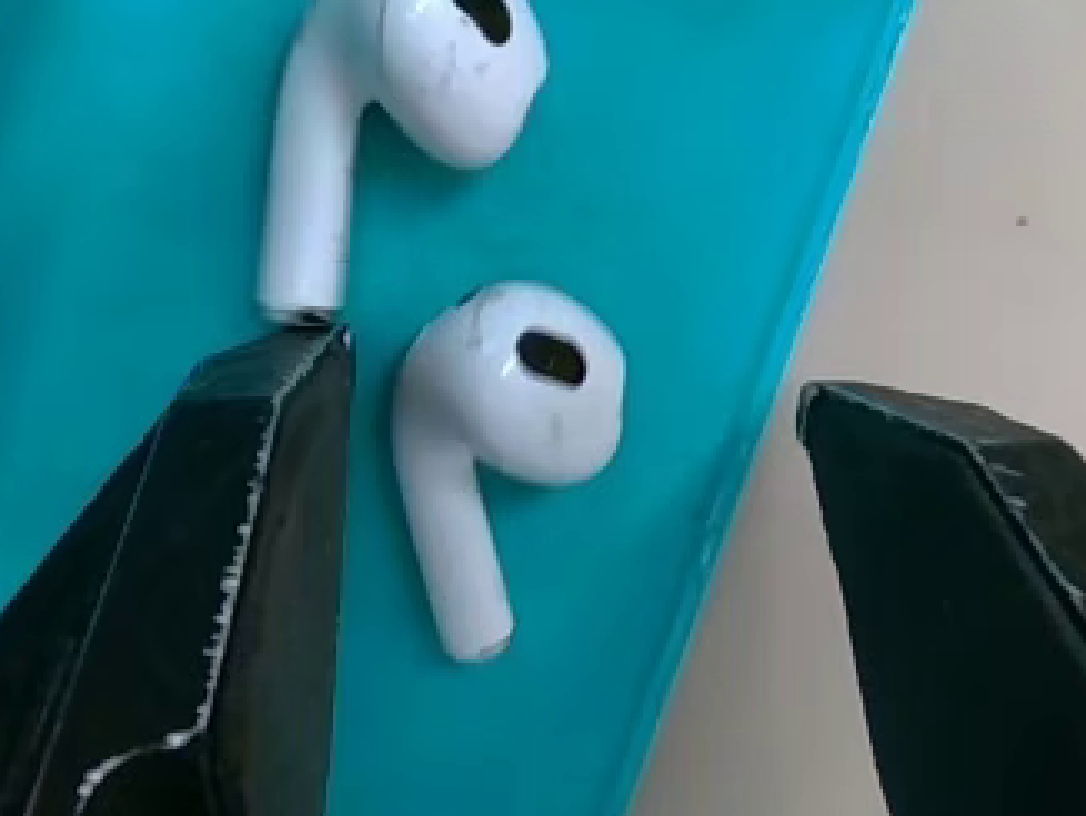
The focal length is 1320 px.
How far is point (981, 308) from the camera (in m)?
0.113
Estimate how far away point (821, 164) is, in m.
0.112
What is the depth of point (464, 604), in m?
0.107
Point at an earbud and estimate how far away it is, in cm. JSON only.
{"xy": [514, 384], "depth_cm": 9.7}
